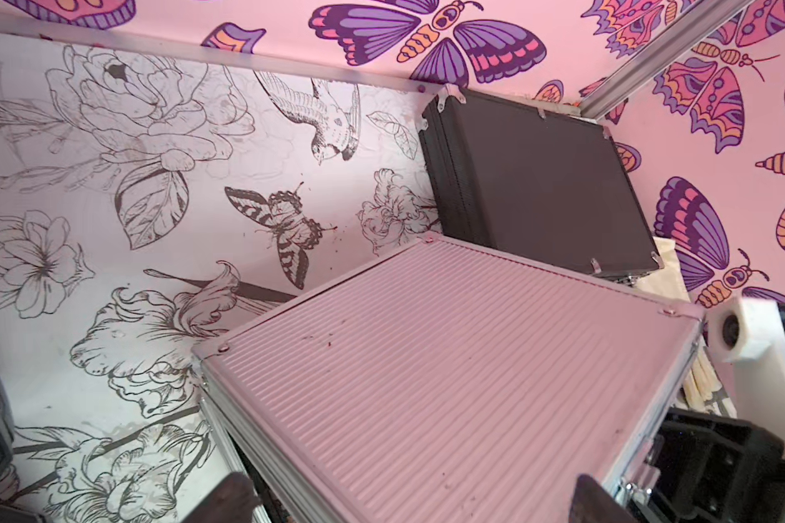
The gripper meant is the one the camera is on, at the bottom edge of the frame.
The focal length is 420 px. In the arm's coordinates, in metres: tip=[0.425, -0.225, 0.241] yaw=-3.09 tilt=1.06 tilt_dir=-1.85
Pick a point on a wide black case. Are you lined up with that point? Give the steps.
Wide black case: at (534, 193)
Where the gripper would land if it went straight down: (316, 501)
Gap right in the picture: about 0.236 m
Gap up in the picture: about 0.269 m
Picture right, in the arm's axes = (cos(yaw), sin(yaw)) = (cos(-3.09), sin(-3.09)) = (-0.999, -0.052)
Picture up, in the arm's axes = (-sin(yaw), cos(yaw)) = (0.052, -0.999)
Move = gap right * picture right + gap up * picture up = 0.236 * (-0.999, -0.052) + 0.269 * (0.052, -0.999) = (-0.222, -0.281) m
New position = tip + move = (0.425, -0.225) + (-0.222, -0.281) = (0.203, -0.506) m
Length of the move = sqrt((-0.222)^2 + (-0.281)^2) = 0.358 m
Lined up (within 0.02 m)? 0.358 >= 0.02, so no
